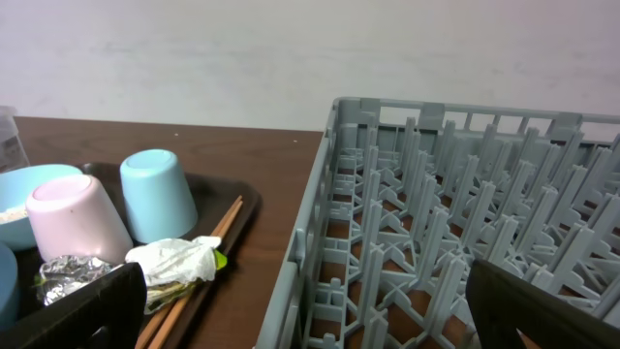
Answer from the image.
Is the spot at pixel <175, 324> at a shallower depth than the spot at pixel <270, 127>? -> yep
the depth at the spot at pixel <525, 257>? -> about 33.1 cm
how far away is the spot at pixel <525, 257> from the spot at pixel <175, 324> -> about 34.9 cm
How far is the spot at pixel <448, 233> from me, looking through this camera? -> about 36.1 cm
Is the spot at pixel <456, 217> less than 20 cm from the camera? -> nope
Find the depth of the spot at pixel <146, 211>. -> about 32.1 cm
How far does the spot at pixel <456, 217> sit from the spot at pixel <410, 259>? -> about 10.4 cm
